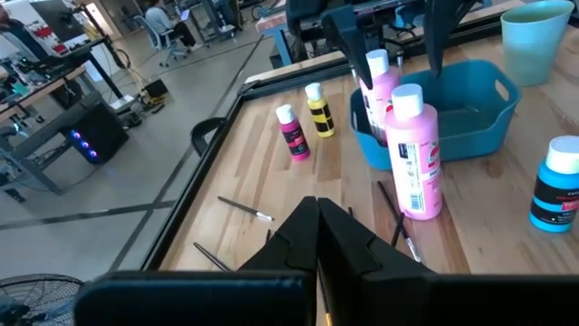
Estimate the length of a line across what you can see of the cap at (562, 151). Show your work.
Real size ~ 3.2 cm
Endpoints: (562, 136), (562, 173)
Size in the image = 173 - 136 = 37 px
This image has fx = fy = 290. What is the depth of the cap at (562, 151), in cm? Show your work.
Distance from the camera = focal length * real size / size in the image = 290 * 3.2 / 37 = 25.1 cm
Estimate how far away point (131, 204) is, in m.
2.286
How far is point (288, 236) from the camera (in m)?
0.074
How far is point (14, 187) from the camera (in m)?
2.980
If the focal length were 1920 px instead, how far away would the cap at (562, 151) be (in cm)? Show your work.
Distance from the camera = focal length * real size / size in the image = 1920 * 3.2 / 37 = 166.1 cm
